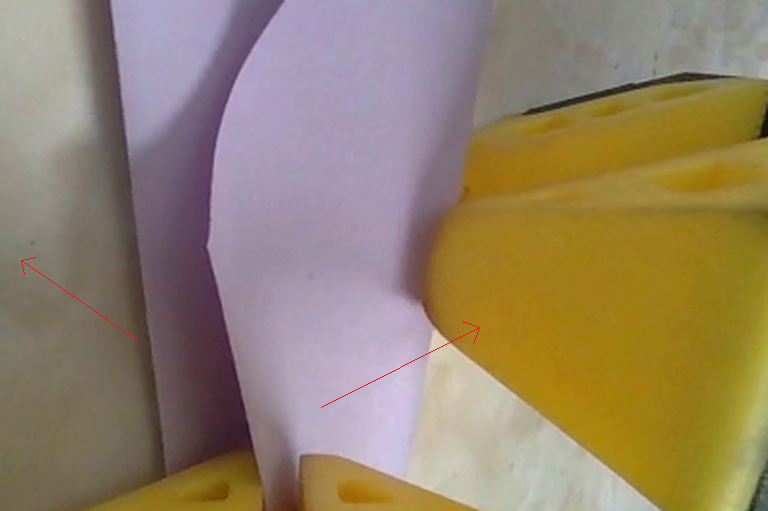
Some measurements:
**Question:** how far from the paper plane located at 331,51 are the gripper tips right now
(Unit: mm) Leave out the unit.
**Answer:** 53

